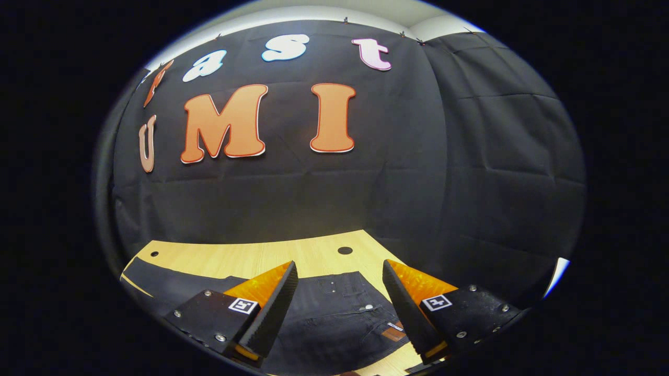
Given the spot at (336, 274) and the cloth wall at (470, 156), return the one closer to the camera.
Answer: spot at (336, 274)
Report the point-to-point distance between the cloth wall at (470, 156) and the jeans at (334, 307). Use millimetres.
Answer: 705
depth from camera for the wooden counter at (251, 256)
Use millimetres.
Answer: 486
